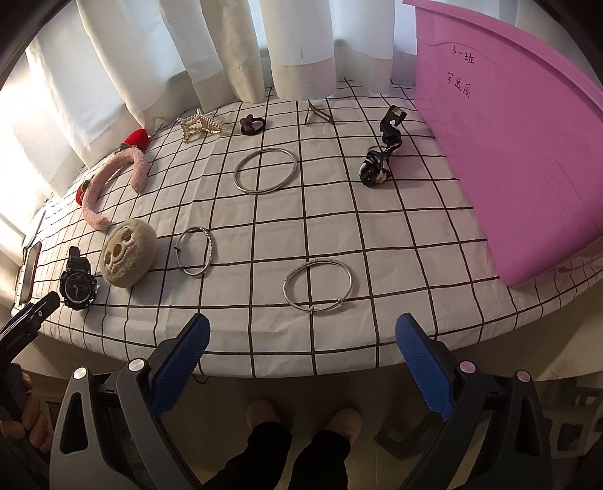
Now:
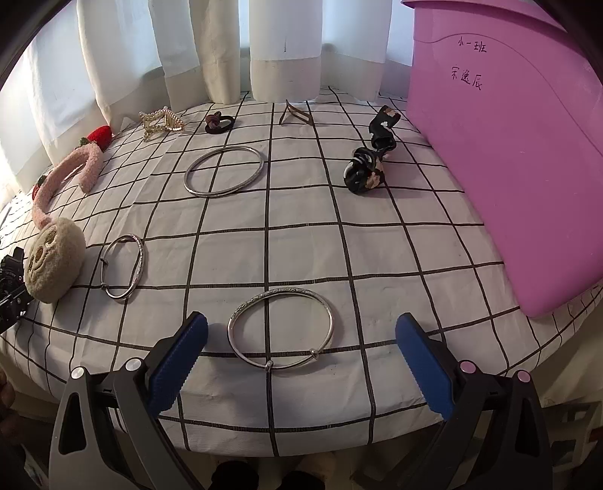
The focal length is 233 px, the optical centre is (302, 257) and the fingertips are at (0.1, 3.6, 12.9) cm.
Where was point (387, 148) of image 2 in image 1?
[394, 146]
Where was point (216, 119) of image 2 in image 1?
[249, 121]
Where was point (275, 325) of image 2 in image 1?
[314, 283]
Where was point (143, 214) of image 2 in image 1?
[205, 209]
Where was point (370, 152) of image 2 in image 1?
[378, 154]
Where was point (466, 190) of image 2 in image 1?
[460, 179]
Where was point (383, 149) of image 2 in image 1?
[391, 148]
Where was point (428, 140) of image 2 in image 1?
[432, 132]
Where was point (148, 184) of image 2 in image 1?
[202, 183]
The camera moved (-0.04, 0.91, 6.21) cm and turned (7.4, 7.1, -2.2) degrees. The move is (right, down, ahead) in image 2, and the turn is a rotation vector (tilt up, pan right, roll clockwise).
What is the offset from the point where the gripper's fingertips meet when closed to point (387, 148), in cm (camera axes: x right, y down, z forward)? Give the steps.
Same point in image 1: (394, 146)
Lens distortion: too large to triangulate
Depth by eye ≈ 17.4 cm
Right of the camera ≈ 7.3 cm
Down from the camera ≈ -9.3 cm
Offset = (right, down, depth) − fingertips = (7.3, -9.3, 17.4) − (0.1, 3.6, 12.9) = (7.2, -12.9, 4.5) cm
Between the fingers? no
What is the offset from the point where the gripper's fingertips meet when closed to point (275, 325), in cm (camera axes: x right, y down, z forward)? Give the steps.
Same point in image 1: (314, 283)
Lens distortion: too large to triangulate
Depth by eye ≈ 11.3 cm
Right of the camera = (x − centre x) × depth / focal length = (275 − 302) × 11.3 / 233 = -1.3 cm
Down from the camera = (y − centre y) × depth / focal length = (325 − 257) × 11.3 / 233 = 3.3 cm
Offset = (right, down, depth) − fingertips = (-1.3, 3.3, 11.3) − (0.1, 3.6, 12.9) = (-1.4, -0.3, -1.6) cm
Between the fingers? yes
